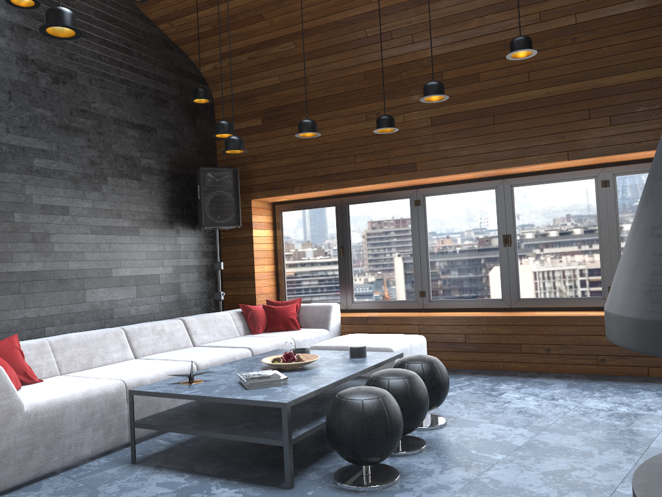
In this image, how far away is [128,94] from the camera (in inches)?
238

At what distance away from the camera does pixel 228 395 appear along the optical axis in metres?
3.11

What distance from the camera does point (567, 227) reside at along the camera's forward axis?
572 centimetres

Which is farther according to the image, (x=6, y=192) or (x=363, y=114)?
(x=363, y=114)

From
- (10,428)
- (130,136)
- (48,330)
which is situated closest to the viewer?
(10,428)

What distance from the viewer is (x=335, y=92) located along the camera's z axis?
21.1ft

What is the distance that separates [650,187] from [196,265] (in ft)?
19.0

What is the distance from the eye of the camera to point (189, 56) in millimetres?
6898

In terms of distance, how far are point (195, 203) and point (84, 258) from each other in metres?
1.71

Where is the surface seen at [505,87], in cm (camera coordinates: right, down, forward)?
(169, -155, 556)

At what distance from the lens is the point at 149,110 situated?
20.6 ft

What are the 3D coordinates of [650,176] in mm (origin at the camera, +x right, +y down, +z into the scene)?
(899, -200, 1616)

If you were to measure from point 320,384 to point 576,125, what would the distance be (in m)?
3.59

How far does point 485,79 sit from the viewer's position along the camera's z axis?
18.5 feet

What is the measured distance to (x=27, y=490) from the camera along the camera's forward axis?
9.98 ft

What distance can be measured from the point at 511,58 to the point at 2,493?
4.16 meters

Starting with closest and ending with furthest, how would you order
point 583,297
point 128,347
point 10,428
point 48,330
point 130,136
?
1. point 10,428
2. point 128,347
3. point 48,330
4. point 583,297
5. point 130,136

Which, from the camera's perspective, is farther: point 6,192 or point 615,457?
point 6,192

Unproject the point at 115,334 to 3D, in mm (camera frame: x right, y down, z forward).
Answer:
(-1723, 694, 4583)

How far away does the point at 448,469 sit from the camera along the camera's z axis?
119 inches

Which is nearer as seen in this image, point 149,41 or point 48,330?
point 48,330

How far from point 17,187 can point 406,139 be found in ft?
12.2

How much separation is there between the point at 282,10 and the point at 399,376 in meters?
4.27
